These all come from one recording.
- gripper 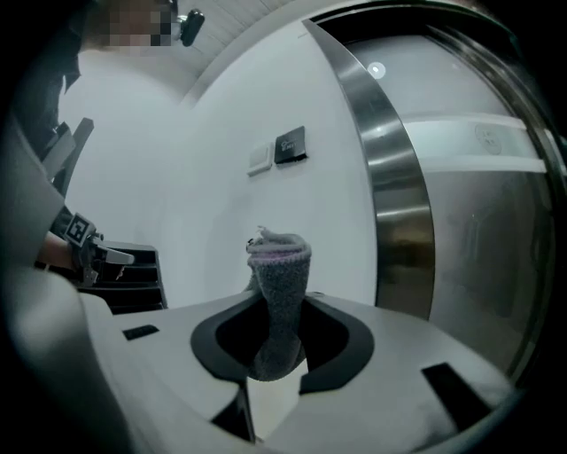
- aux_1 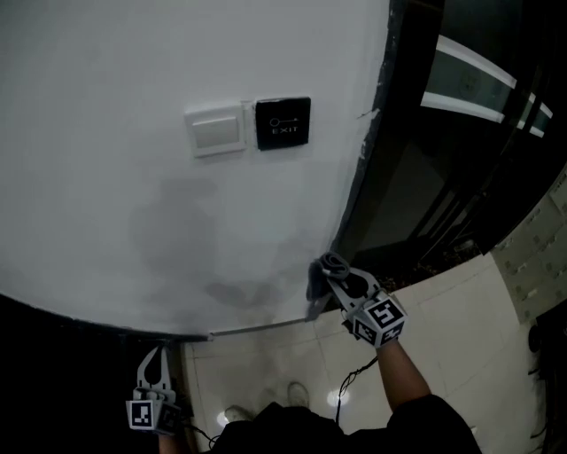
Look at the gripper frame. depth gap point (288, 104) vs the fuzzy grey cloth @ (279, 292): 22 centimeters
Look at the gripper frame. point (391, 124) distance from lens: 14 centimeters
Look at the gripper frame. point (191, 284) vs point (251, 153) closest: Point (251, 153)
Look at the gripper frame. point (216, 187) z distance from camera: 44 centimeters
